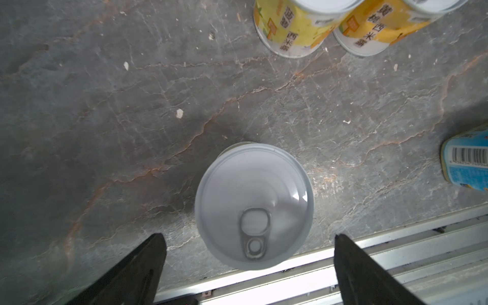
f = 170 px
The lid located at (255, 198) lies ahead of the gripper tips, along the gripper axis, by 25 mm.
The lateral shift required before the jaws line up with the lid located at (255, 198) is 6 mm right.
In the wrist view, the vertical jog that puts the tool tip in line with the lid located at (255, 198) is 8 mm up.
